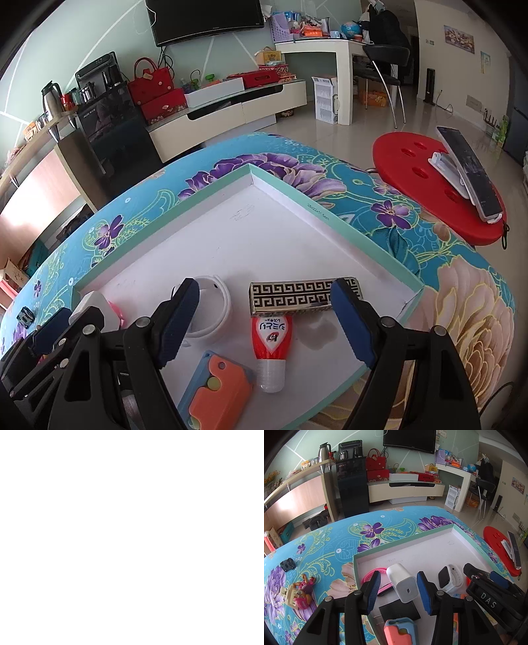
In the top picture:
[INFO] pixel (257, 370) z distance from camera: 119 millimetres
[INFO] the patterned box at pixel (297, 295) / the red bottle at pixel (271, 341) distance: 35 millimetres
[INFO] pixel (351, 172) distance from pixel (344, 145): 1144 millimetres
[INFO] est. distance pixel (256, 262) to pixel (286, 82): 1654 millimetres
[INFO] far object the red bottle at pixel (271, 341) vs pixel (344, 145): Pixel (344, 145)
